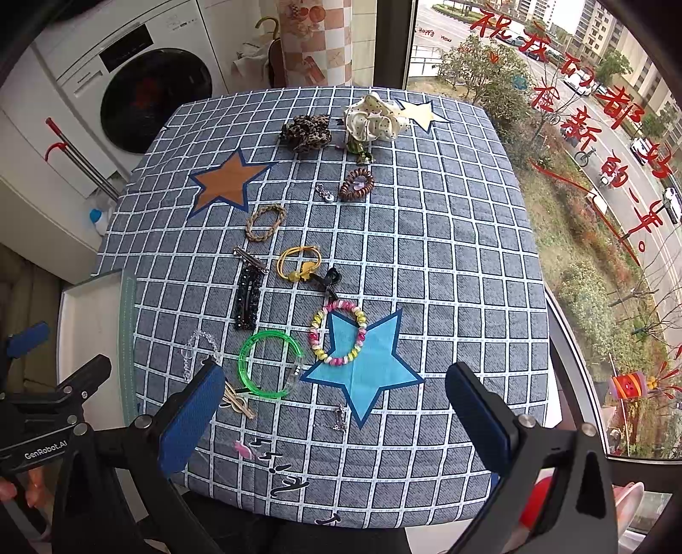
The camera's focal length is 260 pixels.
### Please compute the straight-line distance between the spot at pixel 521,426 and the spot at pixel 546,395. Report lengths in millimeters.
319 millimeters.

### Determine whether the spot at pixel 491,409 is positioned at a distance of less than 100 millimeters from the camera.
Yes.

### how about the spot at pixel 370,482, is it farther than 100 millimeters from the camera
Yes.

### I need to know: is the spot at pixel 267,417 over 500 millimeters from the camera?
No.

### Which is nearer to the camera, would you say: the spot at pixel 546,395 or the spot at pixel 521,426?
The spot at pixel 521,426.

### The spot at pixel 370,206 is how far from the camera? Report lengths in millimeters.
348 millimeters.

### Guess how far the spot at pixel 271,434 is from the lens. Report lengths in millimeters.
264 millimeters.

